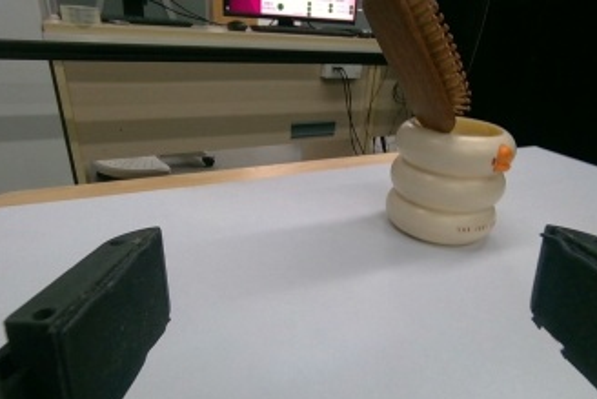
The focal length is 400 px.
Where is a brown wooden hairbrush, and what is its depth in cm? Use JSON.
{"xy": [414, 39], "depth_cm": 27.7}
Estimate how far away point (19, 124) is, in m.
1.183
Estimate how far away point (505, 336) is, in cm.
25.5
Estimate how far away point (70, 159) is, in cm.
129.0
